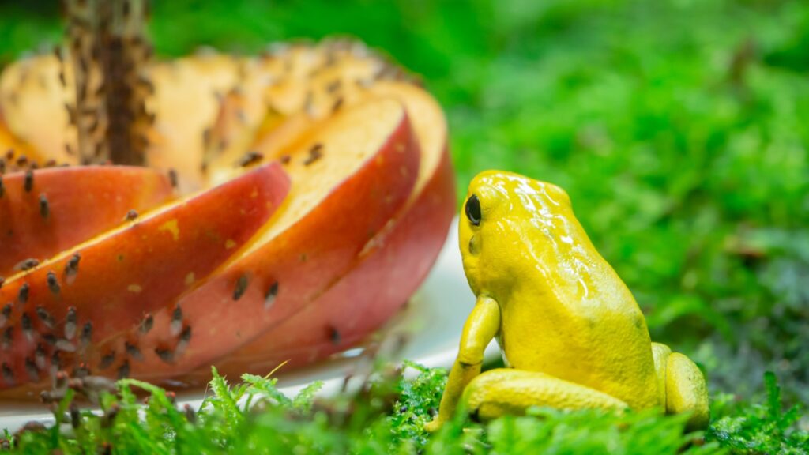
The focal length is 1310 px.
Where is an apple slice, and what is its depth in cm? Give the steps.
Position in the image: (297, 238)
Edge pixels: (156, 379), (408, 122)
Size in the image = √((408 − 156)² + (379 − 122)²) = 360 px
Physical size ≈ 5.5 cm
Distance = focal length × physical size / size in the image = 1310 × 5.5 / 360 = 20.0 cm
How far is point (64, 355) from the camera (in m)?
0.187
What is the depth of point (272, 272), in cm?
19.4
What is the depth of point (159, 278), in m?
0.187
